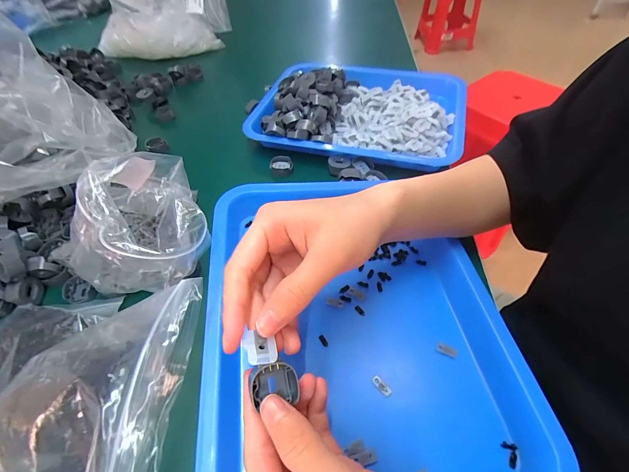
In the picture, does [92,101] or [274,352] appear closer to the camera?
[274,352]

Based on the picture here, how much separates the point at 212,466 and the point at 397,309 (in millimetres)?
176

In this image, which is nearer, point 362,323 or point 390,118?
point 362,323

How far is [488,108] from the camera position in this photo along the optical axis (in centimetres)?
99.0

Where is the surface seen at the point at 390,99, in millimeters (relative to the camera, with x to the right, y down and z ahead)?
(106, -189, 444)

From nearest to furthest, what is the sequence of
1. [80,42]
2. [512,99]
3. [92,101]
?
[92,101]
[80,42]
[512,99]

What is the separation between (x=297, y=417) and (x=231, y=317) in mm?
59

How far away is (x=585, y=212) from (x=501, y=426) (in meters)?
0.171

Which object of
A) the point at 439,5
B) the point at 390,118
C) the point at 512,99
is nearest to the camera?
the point at 390,118

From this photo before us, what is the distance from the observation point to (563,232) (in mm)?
266

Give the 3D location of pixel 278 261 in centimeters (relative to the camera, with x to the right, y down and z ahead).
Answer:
(-2.4, 1.7, 21.2)

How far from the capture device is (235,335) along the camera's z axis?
0.550 feet

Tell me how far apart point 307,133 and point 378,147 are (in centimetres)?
9.1

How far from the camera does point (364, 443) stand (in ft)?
0.699

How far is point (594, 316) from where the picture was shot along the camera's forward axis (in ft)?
0.740

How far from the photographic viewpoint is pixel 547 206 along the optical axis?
0.275m

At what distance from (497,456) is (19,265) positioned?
0.415 meters

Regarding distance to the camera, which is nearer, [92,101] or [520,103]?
[92,101]

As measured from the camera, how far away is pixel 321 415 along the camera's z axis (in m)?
0.193

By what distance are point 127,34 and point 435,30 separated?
2.160 m

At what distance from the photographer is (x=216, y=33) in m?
0.632

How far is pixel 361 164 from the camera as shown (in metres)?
0.393

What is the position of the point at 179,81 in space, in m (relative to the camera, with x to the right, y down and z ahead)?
(-0.244, -0.280, 0.581)
